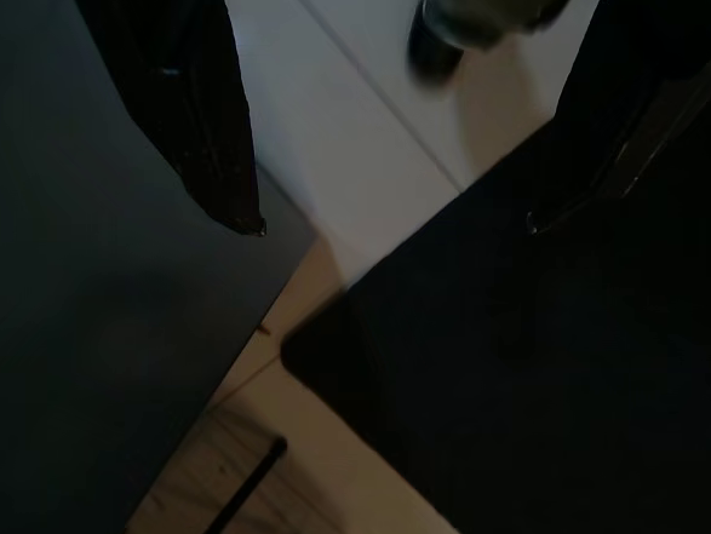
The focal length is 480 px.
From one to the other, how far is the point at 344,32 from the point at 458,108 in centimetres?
18.7

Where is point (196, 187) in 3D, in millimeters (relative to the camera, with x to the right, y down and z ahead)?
(-29, -15, 89)

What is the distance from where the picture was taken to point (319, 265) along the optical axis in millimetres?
808

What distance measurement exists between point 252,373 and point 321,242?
0.271m

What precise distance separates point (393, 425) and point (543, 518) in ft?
1.009

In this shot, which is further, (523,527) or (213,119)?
(523,527)

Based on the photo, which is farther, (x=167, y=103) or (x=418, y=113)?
(x=418, y=113)

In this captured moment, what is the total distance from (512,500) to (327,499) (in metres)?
0.331

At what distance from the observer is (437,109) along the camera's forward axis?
2.226 ft

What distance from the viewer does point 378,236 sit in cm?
76.7

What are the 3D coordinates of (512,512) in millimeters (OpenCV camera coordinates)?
(274, 427, 812)

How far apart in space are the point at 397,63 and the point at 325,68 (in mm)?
103

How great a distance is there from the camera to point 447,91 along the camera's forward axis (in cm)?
66.8

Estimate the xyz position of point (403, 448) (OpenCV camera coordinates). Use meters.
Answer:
(0.084, 0.316, 0.822)

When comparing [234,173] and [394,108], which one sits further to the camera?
[394,108]

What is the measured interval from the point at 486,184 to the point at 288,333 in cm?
43.1

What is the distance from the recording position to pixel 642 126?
7.2 centimetres

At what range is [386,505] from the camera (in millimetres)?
855

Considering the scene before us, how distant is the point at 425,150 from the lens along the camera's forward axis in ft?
2.307

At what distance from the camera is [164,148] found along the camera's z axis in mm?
80

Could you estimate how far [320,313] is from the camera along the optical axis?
2.765 ft
